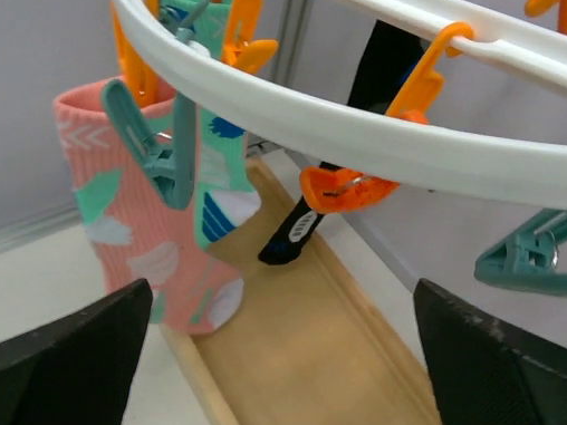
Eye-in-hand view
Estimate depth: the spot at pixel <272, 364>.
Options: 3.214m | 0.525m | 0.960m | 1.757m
0.525m
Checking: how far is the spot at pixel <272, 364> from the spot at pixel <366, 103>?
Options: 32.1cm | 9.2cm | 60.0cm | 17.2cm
32.1cm
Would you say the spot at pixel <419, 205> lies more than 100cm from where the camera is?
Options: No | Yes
No
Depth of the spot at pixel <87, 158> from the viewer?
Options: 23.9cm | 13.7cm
23.9cm
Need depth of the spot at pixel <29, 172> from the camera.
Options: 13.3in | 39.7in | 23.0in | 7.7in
23.0in
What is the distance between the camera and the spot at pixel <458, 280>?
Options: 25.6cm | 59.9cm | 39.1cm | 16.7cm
59.9cm
